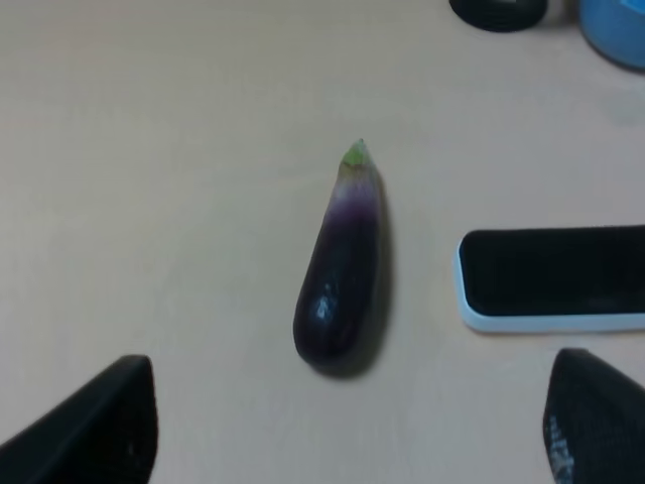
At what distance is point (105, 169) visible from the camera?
429 mm

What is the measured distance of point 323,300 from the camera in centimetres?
34.0

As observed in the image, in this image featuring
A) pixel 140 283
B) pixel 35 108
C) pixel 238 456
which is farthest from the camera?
pixel 35 108

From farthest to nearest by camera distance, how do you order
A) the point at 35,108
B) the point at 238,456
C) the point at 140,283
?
the point at 35,108
the point at 140,283
the point at 238,456

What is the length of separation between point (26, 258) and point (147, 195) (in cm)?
8.5

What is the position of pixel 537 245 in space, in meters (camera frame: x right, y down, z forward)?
(0.131, 0.004, 0.375)

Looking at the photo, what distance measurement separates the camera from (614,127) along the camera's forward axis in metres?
0.442

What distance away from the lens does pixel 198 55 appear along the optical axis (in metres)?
0.483

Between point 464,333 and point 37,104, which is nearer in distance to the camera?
point 464,333

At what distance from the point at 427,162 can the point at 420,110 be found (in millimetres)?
48

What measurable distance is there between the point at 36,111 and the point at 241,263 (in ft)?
0.668

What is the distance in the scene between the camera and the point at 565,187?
16.36 inches

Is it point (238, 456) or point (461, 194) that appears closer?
point (238, 456)

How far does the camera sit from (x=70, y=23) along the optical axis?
0.504 m

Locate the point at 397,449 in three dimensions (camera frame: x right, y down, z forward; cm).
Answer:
(4.1, 11.2, 33.0)

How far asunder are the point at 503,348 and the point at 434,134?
16.2 centimetres

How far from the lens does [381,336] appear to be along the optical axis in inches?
14.29

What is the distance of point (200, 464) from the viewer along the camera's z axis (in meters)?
0.328

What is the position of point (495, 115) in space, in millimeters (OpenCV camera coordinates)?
(126, -90, 448)

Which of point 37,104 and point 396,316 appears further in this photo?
point 37,104

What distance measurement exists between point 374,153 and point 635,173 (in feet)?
0.582

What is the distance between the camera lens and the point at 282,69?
18.67 inches

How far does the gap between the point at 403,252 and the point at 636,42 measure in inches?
9.17
